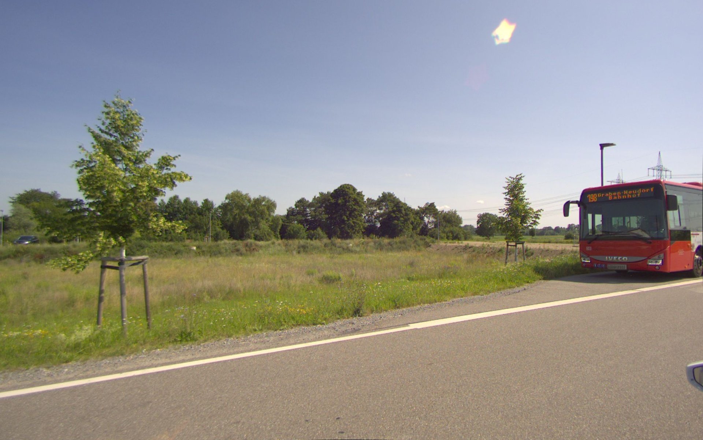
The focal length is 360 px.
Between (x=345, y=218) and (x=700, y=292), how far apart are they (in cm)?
7242

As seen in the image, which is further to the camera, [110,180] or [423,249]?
[423,249]

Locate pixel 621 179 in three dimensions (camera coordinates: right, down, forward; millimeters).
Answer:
(8327, -1306, 11222)

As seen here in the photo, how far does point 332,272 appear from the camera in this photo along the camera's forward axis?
84.5 feet

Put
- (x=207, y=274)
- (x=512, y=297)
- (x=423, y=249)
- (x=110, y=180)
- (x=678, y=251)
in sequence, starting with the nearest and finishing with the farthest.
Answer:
1. (x=110, y=180)
2. (x=512, y=297)
3. (x=678, y=251)
4. (x=207, y=274)
5. (x=423, y=249)

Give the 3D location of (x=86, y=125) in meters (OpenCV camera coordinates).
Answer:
(-4.58, -1.59, 6.16)

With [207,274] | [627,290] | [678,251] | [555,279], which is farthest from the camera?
[207,274]

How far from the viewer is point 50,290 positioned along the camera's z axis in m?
18.2

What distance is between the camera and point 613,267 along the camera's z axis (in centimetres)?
1365

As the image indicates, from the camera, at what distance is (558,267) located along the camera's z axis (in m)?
12.9

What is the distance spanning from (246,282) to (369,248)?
36611 mm

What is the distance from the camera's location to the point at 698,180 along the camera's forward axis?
12.8 m

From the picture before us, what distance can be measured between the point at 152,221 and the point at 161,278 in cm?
2105

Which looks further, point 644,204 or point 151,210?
point 644,204

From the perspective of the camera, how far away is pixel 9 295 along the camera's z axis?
1656cm

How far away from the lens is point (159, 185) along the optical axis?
239 inches

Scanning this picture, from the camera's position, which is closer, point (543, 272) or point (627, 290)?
point (627, 290)

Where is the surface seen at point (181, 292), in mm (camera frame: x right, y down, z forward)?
(-9531, 3701, 19901)

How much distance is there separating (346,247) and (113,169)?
2030 inches

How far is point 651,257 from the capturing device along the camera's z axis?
35.7ft

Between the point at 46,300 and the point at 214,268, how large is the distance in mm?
12390

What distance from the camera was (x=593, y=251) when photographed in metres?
12.2

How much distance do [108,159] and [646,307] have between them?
969 cm
